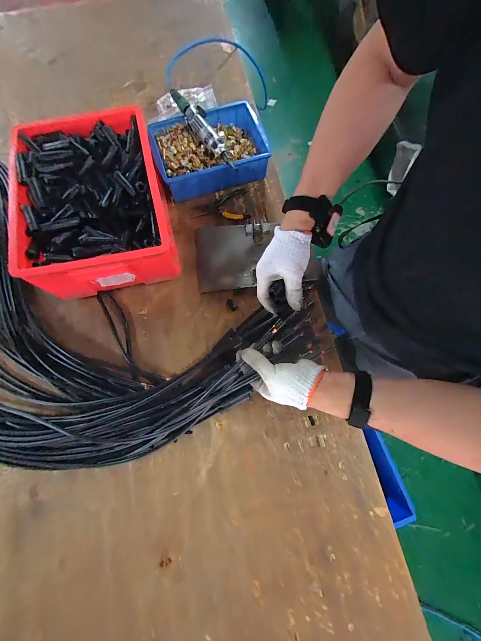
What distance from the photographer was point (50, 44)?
83.5cm

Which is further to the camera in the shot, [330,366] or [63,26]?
[63,26]

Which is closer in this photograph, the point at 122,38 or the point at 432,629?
the point at 122,38

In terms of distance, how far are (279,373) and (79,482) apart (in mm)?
506

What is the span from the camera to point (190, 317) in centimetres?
59.0

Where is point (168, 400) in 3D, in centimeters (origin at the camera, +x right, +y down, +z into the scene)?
(-14.9, 16.9, 50.6)

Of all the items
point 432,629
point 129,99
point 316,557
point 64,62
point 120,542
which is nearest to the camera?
point 316,557

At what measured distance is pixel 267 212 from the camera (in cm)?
67.5

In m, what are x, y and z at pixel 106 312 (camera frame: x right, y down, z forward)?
(-0.325, -0.018, 0.590)

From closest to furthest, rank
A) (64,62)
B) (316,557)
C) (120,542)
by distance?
1. (316,557)
2. (120,542)
3. (64,62)

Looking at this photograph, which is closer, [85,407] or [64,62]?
[85,407]

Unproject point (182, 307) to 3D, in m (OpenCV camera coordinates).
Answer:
(-0.140, -0.030, 0.592)

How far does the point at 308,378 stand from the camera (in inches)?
14.44

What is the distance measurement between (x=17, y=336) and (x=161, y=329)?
0.332 meters

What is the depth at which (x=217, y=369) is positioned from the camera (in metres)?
0.517

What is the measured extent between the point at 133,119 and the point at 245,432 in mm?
763

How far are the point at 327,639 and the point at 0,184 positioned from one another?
1.300 meters

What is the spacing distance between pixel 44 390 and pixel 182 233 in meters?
0.498

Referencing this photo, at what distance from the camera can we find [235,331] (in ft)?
1.887

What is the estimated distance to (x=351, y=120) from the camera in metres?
0.363

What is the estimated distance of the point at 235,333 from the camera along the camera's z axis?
57.4 cm

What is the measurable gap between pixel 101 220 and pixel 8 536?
0.695m

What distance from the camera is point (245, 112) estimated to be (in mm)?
675
